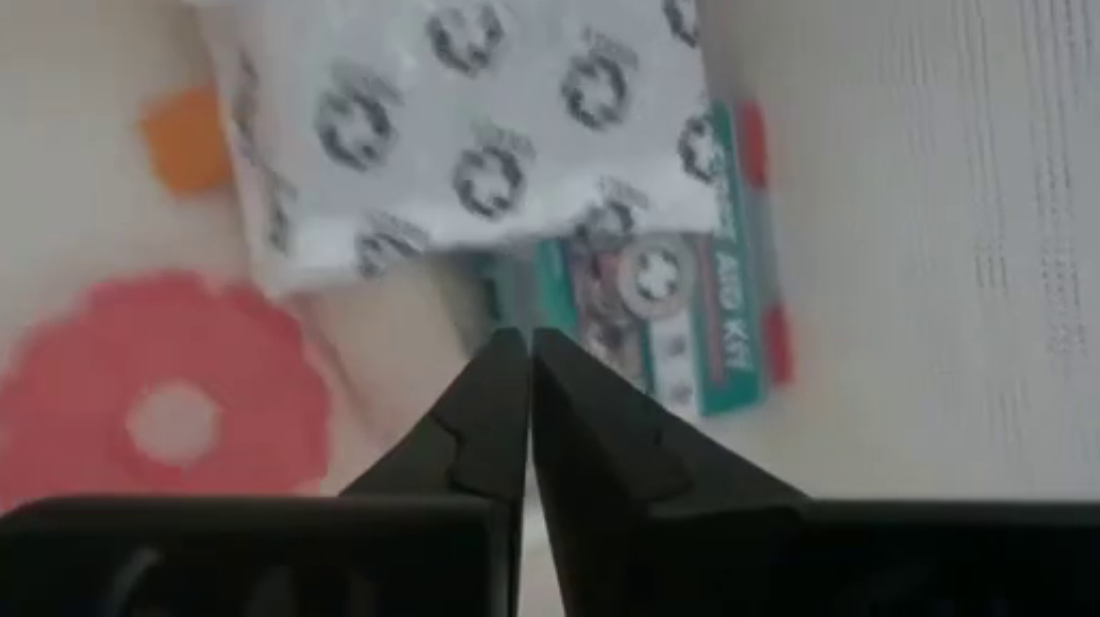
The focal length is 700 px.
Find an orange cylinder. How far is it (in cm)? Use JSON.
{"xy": [185, 140], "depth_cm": 28.1}
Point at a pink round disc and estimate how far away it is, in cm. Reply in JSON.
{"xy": [138, 414], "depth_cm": 27.8}
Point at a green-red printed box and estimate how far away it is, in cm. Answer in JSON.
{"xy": [682, 309], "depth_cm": 28.6}
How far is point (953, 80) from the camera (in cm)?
22.7
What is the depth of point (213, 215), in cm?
28.6
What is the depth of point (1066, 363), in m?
0.212
